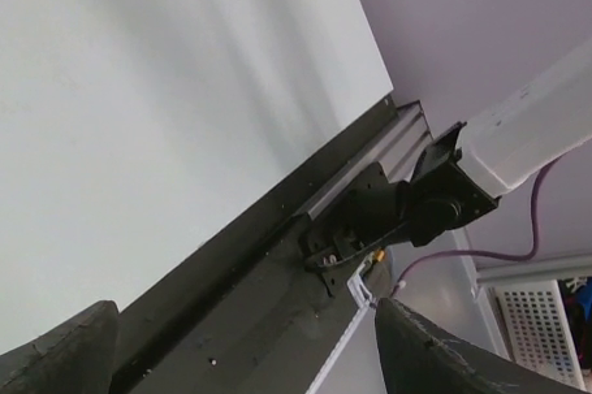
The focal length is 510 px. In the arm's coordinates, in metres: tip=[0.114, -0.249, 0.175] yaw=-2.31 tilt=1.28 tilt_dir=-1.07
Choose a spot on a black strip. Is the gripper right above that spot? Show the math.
Black strip: at (221, 363)
Where the gripper would land: (3, 340)
Error right in the picture ≈ 0.157 m
Error up in the picture ≈ -0.008 m
Picture right, in the arm's axes = (cos(yaw), sin(yaw)) = (cos(-2.31), sin(-2.31)) = (-0.674, -0.739)
Picture up, in the arm's axes = (-sin(yaw), cos(yaw)) = (0.739, -0.674)
Move = error right × picture right + error up × picture up = 0.157 × (-0.674, -0.739) + (-0.008) × (0.739, -0.674) = (-0.112, -0.111) m
New position = tip + move = (0.114, -0.249) + (-0.112, -0.111) = (0.002, -0.360) m
Length of the move = √((-0.112)² + (-0.111)²) = 0.158 m
Lined up (within 0.02 m)? 0.158 ≥ 0.02, so no
